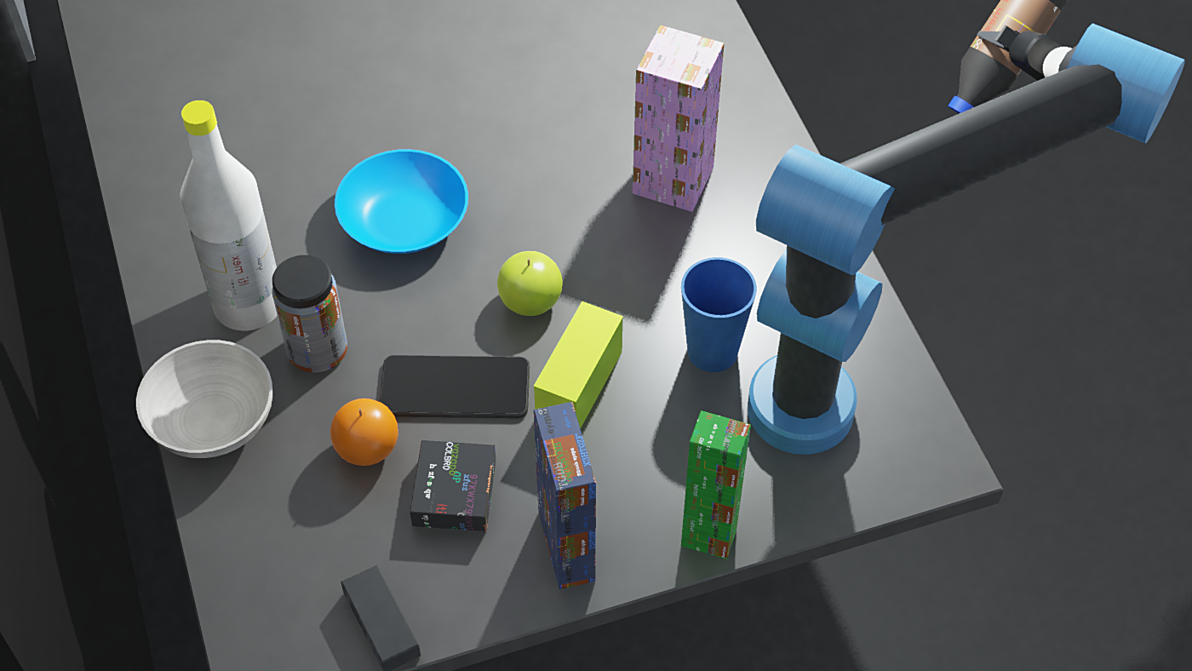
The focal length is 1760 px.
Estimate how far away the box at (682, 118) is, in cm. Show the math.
Physical span ~ 9.5 cm
Edges: (634, 114), (717, 121)
Span in the image = sqrt((717 - 634)**2 + (121 - 114)**2) = 83 px
Distance from the camera = focal length * physical span / span in the image = 1760 * 9.5 / 83 = 201.4 cm
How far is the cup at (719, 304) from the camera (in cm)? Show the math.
Physical span ~ 12.3 cm
Edges: (719, 257), (719, 371)
Span in the image = 371 - 257 = 114 px
Distance from the camera = focal length * physical span / span in the image = 1760 * 12.3 / 114 = 189.9 cm
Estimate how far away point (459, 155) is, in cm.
203.2
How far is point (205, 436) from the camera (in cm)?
180.5
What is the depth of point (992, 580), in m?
2.499
